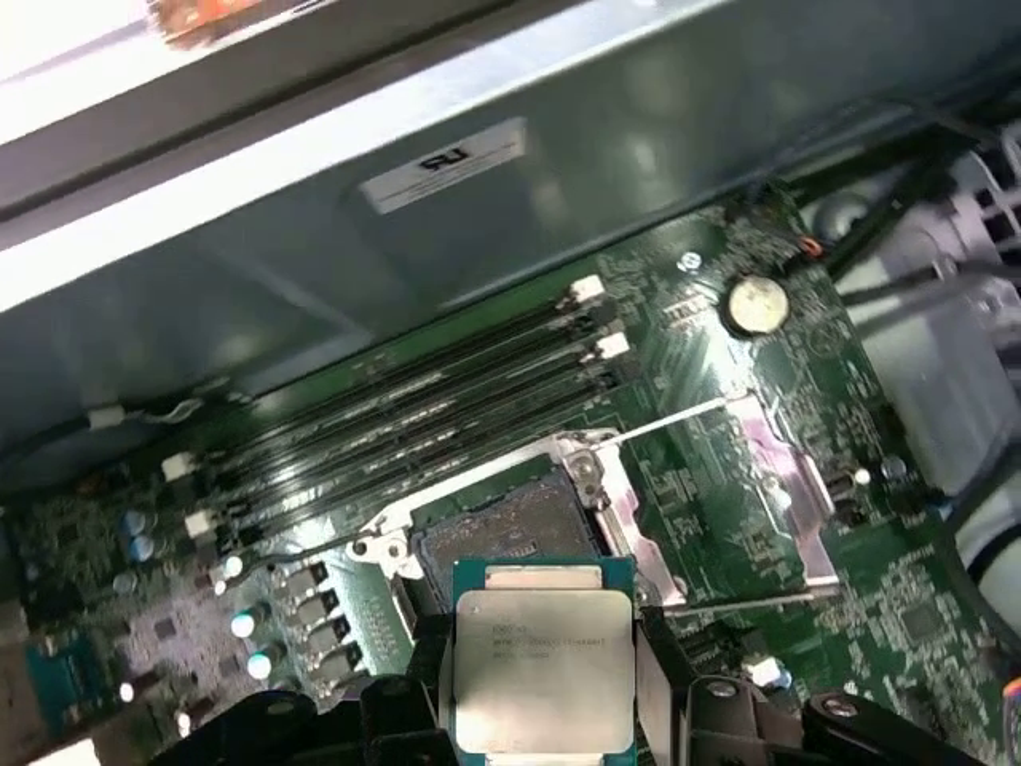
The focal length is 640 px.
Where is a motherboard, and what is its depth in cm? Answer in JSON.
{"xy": [664, 402], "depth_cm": 22.2}
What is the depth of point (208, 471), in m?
0.21
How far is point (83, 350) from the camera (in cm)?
12.9
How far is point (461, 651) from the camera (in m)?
0.15
